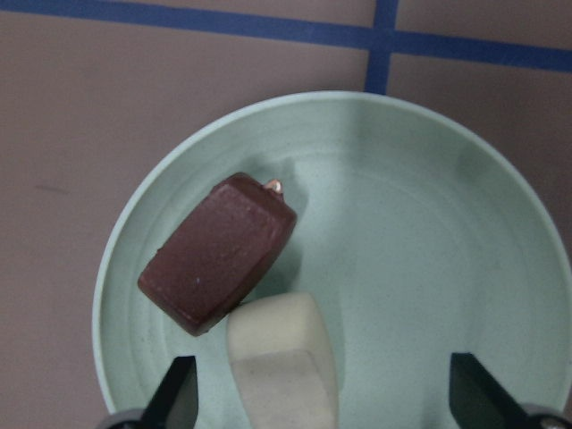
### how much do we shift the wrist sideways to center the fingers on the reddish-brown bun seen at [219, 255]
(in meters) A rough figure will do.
Left: 0.04 meters.

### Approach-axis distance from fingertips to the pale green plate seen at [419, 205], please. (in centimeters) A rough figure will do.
3 centimeters.

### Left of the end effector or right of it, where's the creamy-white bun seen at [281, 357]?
Left.

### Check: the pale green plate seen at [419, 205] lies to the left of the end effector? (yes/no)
No.

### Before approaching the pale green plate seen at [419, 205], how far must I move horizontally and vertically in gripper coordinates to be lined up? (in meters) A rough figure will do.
Right: 0.05 meters; up: 0.06 meters.

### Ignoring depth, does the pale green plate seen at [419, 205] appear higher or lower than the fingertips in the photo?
Higher.

